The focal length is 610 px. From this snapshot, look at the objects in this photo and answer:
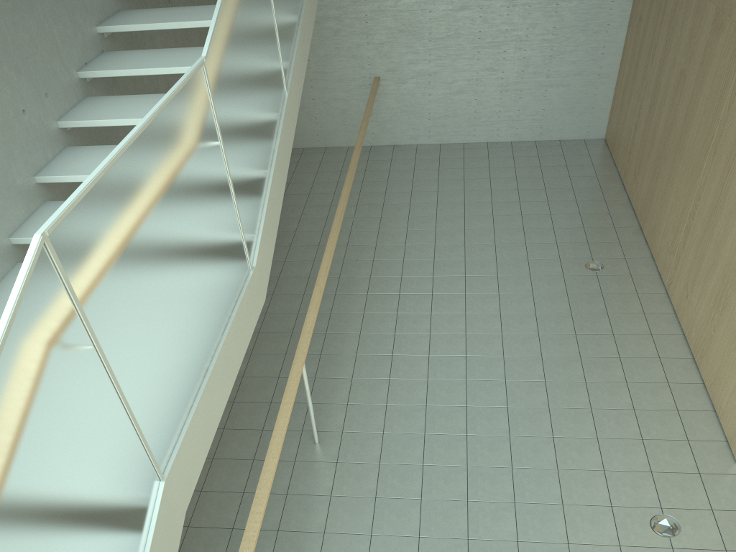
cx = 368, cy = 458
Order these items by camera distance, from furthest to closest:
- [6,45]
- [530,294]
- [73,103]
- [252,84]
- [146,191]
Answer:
1. [530,294]
2. [73,103]
3. [6,45]
4. [252,84]
5. [146,191]

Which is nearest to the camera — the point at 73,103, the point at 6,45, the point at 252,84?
the point at 252,84

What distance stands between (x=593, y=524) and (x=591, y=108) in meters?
6.54

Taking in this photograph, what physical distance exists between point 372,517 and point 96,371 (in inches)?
101

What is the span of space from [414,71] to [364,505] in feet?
21.2

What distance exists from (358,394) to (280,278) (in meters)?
2.06

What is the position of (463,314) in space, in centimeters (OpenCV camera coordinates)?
(90, -136, 576)

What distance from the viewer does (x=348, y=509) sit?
429 cm

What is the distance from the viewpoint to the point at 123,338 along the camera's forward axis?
2059 millimetres

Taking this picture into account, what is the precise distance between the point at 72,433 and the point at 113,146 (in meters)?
3.22

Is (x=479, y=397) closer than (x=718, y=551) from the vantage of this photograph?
No

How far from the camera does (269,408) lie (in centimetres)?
505

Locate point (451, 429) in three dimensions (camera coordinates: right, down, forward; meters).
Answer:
(0.65, -0.23, 4.75)

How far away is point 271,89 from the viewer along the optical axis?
367cm

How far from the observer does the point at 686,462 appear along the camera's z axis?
437 centimetres

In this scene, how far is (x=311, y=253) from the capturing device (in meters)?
6.72

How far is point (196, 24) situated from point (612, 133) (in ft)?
18.7

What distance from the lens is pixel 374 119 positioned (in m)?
8.37

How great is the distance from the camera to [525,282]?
19.8 ft

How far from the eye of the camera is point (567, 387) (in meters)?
4.99

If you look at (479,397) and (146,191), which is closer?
(146,191)

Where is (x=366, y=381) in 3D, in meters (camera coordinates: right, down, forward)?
(-0.02, -0.66, 5.20)

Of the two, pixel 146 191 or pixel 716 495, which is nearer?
pixel 146 191
